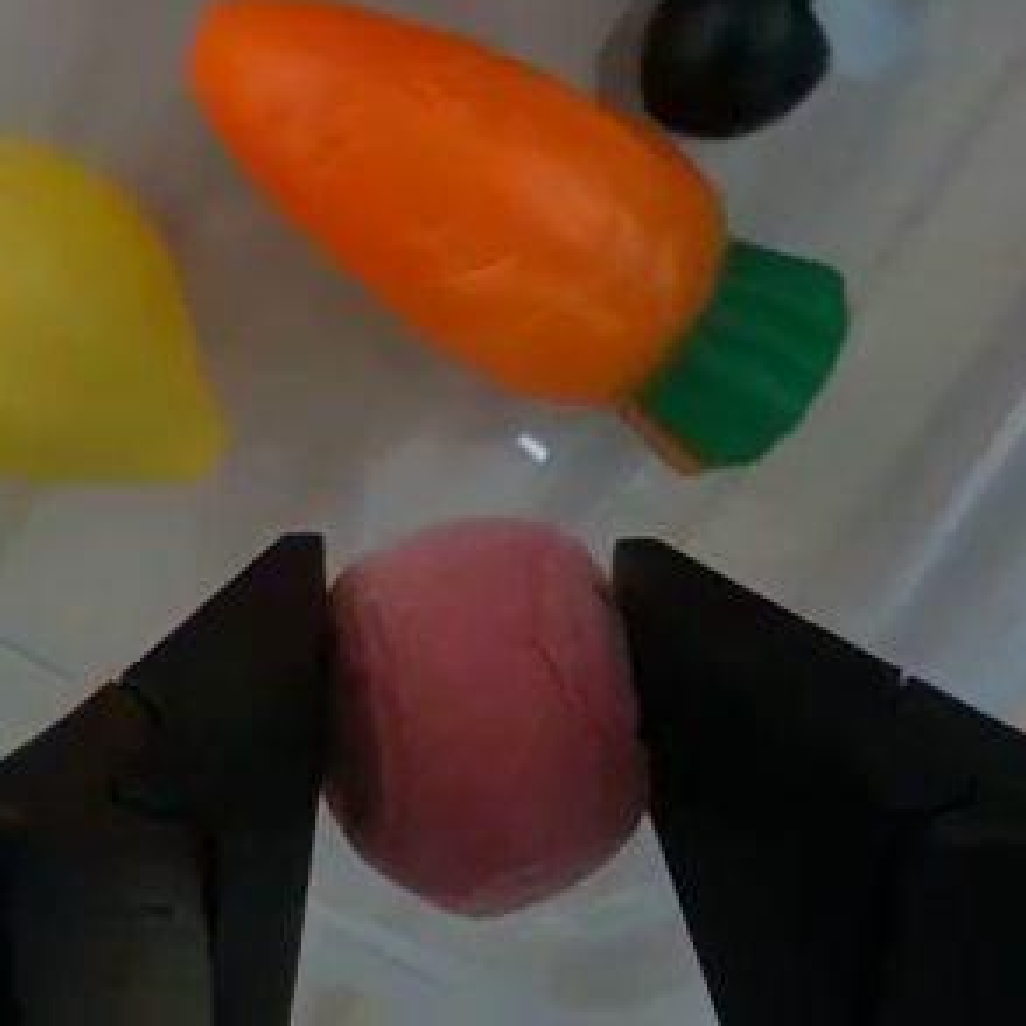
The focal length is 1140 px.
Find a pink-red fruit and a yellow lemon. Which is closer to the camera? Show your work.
Pink-red fruit: at (477, 712), depth ≈ 8.8 cm
Yellow lemon: at (5, 306), depth ≈ 12.8 cm
Comparison: 8.8 < 12.8
Closer: pink-red fruit
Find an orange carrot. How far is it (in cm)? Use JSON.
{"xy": [505, 215], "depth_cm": 12.5}
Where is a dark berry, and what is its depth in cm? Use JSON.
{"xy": [740, 47], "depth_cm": 14.1}
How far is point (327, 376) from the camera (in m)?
0.167
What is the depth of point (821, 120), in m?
0.162
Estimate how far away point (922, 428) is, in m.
0.174
